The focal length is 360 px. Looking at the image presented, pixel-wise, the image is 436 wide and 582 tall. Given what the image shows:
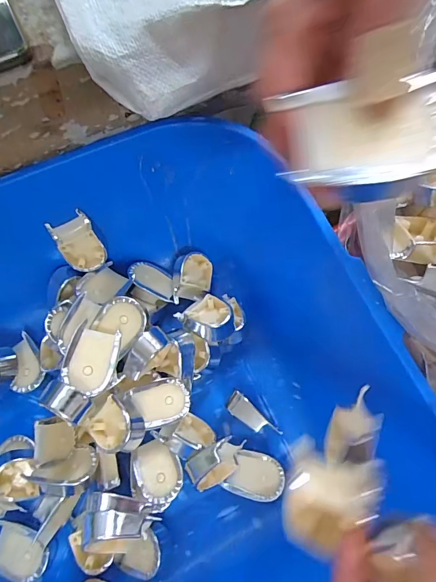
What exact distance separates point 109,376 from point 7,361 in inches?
6.17

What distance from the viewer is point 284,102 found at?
0.513 feet

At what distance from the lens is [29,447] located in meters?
0.414

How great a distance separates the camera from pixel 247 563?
1.258 feet

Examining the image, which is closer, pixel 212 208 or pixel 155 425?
pixel 155 425

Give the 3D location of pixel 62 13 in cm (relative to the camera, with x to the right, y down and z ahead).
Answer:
(-12.9, -23.1, 29.9)

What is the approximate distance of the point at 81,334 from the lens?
0.364m

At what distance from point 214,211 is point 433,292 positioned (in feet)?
0.843

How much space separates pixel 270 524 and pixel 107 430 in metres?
0.210

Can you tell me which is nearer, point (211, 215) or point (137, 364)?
point (137, 364)

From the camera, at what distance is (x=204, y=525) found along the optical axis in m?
0.425

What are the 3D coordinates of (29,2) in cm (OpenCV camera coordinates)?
(-16.3, -24.9, 31.1)

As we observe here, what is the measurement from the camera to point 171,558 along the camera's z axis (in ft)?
1.348

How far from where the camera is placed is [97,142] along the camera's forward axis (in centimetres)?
36.9

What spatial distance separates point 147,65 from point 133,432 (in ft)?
1.131

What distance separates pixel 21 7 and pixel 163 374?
377 millimetres

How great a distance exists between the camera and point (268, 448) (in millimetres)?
439

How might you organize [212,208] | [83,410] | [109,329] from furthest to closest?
[212,208]
[109,329]
[83,410]

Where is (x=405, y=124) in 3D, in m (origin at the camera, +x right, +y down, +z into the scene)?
(0.078, -0.069, 0.149)

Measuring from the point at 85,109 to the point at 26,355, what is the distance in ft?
0.980

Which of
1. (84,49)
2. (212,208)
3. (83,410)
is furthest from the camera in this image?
(212,208)

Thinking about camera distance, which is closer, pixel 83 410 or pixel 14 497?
pixel 83 410

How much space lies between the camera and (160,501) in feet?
1.255
